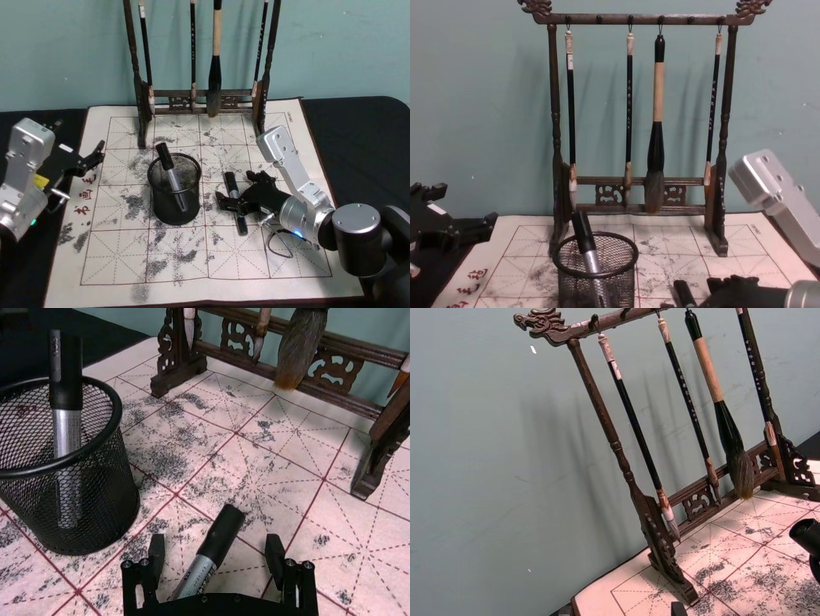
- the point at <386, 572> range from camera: 7.3 inches
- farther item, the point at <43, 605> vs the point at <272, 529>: the point at <272, 529>
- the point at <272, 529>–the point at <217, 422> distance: 5.6 inches
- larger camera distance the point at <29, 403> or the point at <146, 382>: the point at <146, 382>
